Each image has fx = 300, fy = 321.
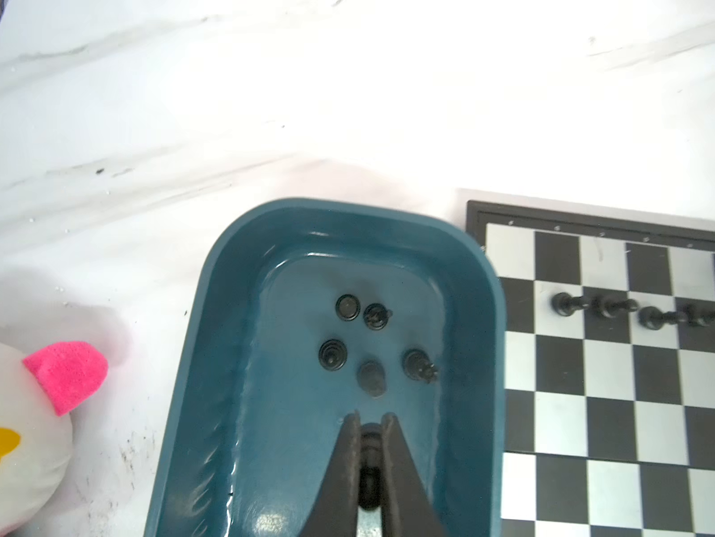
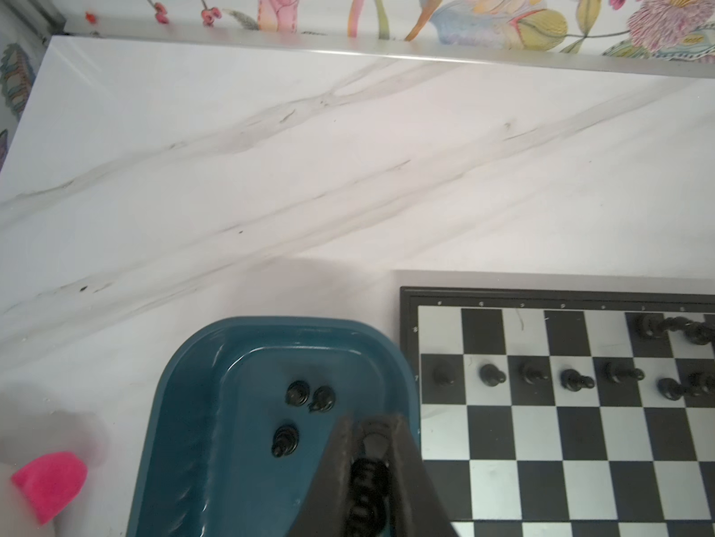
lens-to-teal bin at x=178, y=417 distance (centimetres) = 21
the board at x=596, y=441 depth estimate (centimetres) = 23
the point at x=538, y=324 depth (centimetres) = 25
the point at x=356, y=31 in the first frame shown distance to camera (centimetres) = 26
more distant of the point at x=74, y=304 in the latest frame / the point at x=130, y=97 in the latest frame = point at x=130, y=97 in the latest frame
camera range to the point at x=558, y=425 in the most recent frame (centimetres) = 23
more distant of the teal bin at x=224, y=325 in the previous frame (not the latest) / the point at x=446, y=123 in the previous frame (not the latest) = point at x=446, y=123 in the previous frame (not the latest)
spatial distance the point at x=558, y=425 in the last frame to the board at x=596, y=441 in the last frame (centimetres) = 3
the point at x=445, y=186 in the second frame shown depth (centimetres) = 30
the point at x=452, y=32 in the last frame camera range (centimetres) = 36
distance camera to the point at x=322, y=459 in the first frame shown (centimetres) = 21
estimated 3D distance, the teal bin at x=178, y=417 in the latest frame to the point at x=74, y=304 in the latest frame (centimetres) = 16
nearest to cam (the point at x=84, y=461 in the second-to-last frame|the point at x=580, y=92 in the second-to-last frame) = point at x=84, y=461 in the second-to-last frame
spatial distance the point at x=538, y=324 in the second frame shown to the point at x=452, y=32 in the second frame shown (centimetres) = 33
